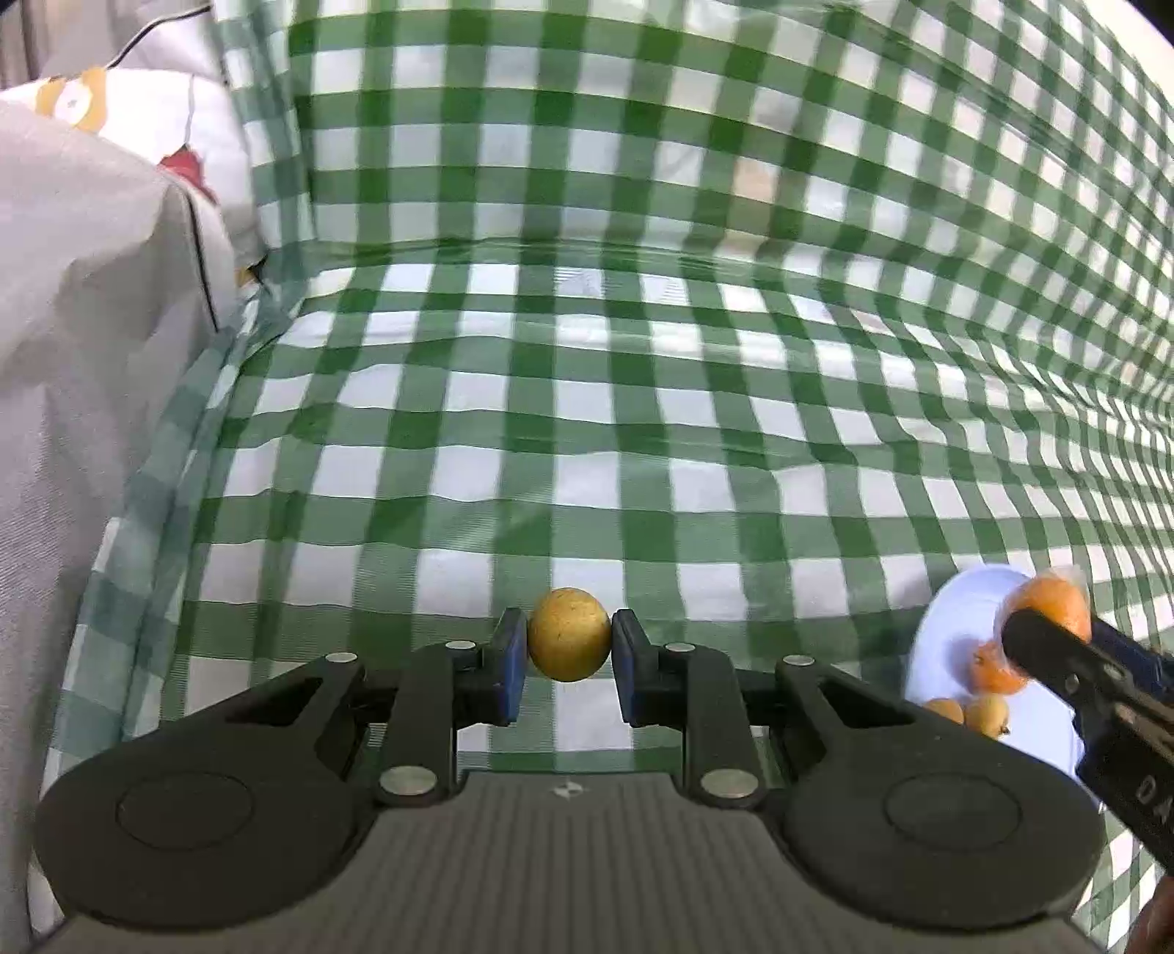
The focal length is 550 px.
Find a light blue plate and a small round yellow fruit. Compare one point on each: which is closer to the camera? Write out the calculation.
Light blue plate: at (960, 617), depth ≈ 24.8 cm
Small round yellow fruit: at (569, 637), depth ≈ 13.4 cm
Comparison: 13.4 < 24.8
Closer to the camera: small round yellow fruit
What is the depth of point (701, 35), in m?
0.256
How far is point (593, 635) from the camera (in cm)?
13.5
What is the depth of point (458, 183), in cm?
33.2
